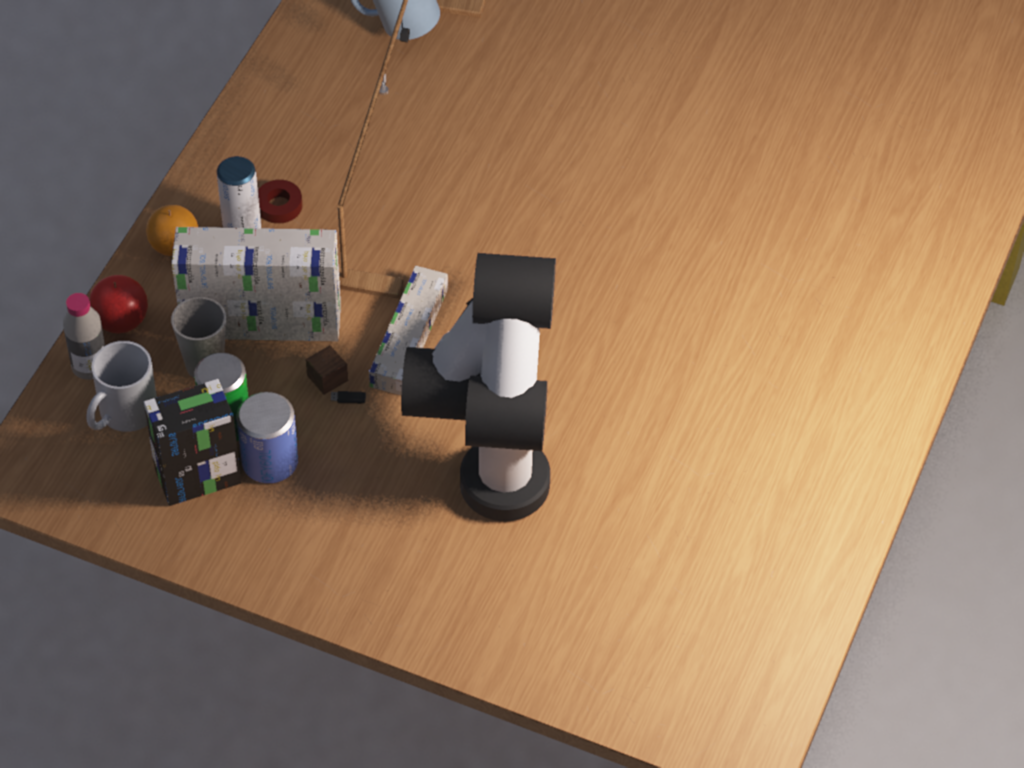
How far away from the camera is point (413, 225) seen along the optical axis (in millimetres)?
3788

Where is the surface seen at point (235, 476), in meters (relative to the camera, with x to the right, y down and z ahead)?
(-0.361, 0.121, 3.505)

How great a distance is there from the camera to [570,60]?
3979 millimetres

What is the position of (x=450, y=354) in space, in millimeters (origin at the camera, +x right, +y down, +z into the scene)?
(-78, -37, 3390)

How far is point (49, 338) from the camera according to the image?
15.770 ft

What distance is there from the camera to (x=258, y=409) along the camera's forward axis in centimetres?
346.0

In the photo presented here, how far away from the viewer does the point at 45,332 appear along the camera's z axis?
4.815 m

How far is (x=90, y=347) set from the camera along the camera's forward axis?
3568mm

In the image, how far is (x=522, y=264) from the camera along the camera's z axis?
131.15 inches

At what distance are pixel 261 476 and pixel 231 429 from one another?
11.2cm

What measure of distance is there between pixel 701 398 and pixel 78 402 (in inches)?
32.92

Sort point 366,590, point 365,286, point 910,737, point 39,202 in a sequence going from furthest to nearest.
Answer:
point 39,202
point 910,737
point 365,286
point 366,590

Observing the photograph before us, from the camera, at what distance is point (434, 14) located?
3.944 meters

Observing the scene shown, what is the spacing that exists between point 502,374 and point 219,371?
15.31 inches

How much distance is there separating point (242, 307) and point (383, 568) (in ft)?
1.386

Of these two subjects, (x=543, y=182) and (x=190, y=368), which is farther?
(x=543, y=182)

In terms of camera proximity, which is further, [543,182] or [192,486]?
[543,182]
